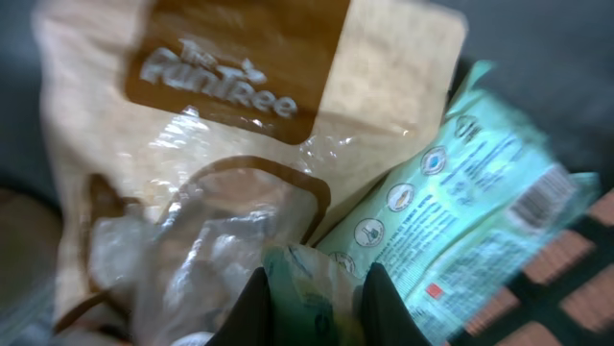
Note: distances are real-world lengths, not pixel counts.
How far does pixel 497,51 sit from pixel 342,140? 80 millimeters
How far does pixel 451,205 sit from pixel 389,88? 53 millimeters
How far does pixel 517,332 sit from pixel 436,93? 102 millimeters
